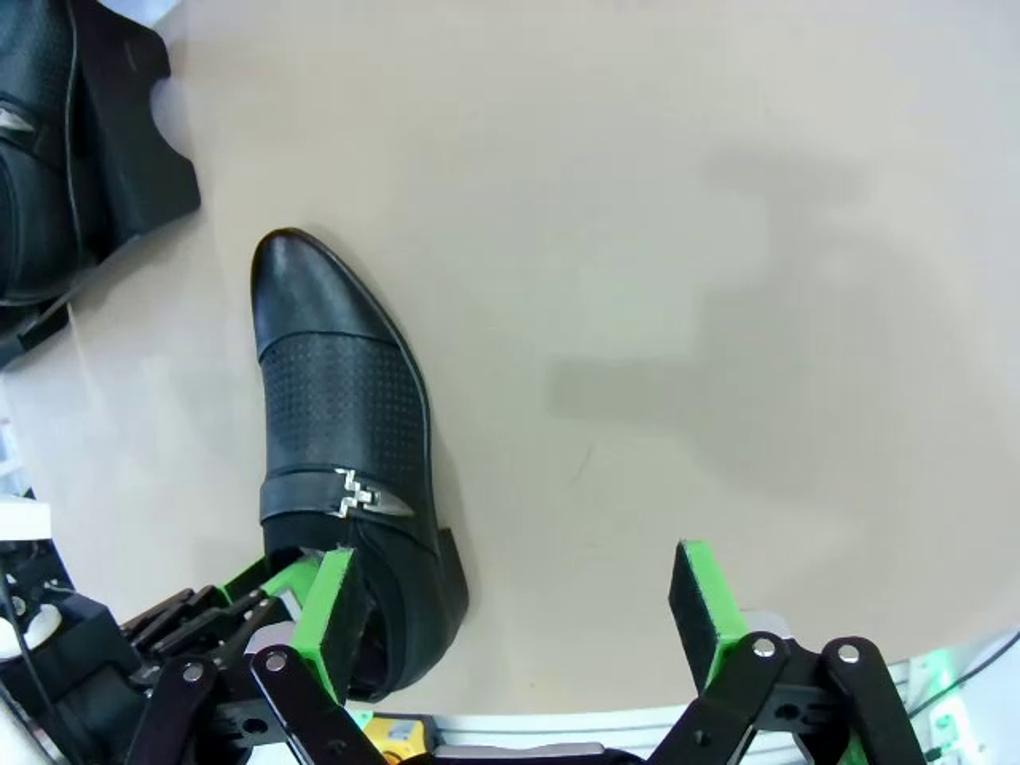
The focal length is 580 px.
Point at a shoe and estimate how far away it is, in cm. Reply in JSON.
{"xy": [348, 453], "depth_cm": 29.2}
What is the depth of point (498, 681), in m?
0.377
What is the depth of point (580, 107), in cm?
27.0
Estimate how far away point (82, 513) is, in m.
0.511
